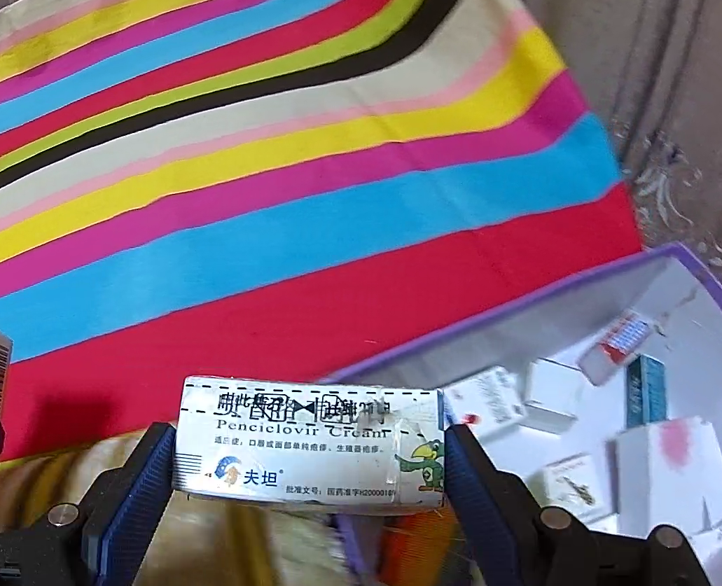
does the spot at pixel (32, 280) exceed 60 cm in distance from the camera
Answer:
No.
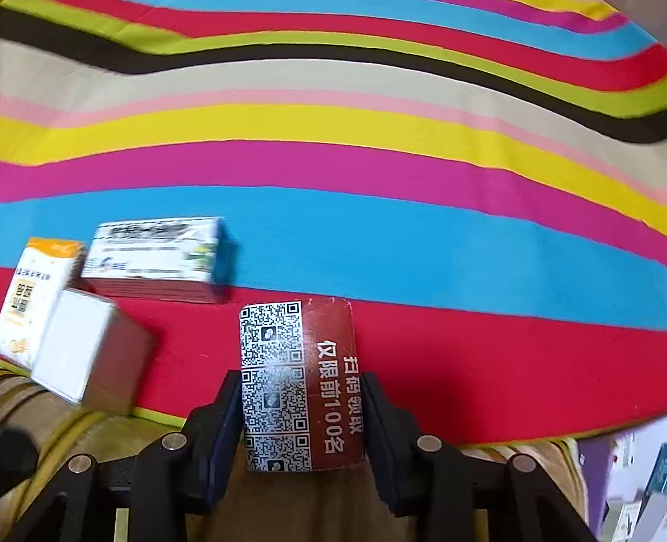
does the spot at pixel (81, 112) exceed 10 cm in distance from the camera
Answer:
Yes.
